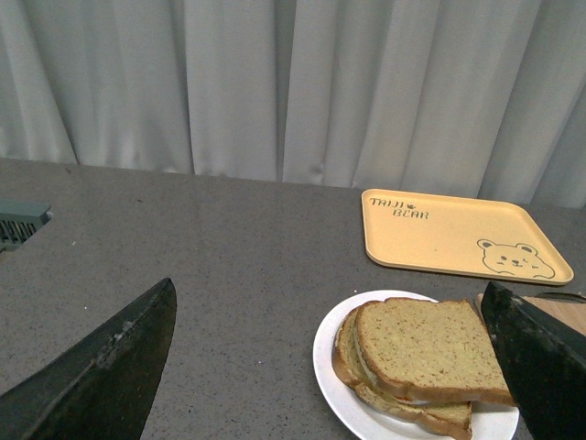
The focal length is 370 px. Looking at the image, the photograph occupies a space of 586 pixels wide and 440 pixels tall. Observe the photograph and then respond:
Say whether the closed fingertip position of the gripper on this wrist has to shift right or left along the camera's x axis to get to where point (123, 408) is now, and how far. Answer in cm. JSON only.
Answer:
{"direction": "left", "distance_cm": 4.5}

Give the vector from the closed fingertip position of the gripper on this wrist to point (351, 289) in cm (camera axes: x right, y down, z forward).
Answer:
(7.1, 7.0, 40.5)

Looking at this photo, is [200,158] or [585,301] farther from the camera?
[200,158]

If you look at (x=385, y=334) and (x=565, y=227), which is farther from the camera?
(x=565, y=227)

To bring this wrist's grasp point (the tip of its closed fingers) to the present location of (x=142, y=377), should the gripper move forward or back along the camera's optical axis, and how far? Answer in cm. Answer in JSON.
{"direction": "back", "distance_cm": 2.1}

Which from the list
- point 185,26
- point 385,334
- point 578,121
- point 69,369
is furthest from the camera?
point 578,121

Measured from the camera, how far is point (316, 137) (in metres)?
0.695

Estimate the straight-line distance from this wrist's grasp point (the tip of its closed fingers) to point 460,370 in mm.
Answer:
286

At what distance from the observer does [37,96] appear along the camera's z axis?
0.701 metres

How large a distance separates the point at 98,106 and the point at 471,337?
74.6cm

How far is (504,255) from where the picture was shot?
592 mm

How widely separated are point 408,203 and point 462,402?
449mm

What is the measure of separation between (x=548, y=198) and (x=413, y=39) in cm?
44.4

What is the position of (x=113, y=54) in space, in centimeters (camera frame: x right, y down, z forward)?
(-32.0, -30.6, 65.0)

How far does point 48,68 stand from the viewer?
0.682 m

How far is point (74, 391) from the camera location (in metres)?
0.061

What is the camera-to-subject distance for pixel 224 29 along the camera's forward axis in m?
0.601

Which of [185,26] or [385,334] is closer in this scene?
[385,334]

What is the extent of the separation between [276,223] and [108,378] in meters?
0.570

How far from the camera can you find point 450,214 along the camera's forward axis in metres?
0.689

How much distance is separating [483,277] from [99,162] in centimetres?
77.6

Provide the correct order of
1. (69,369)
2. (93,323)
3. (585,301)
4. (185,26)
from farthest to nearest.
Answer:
(185,26) > (585,301) > (93,323) > (69,369)

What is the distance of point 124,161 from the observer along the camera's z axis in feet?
2.552

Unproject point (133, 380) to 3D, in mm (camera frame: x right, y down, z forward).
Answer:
(-34, 33, 77)

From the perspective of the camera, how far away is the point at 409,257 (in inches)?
22.58

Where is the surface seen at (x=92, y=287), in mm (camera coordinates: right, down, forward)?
(-265, 82, 483)

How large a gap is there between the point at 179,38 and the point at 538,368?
0.706m
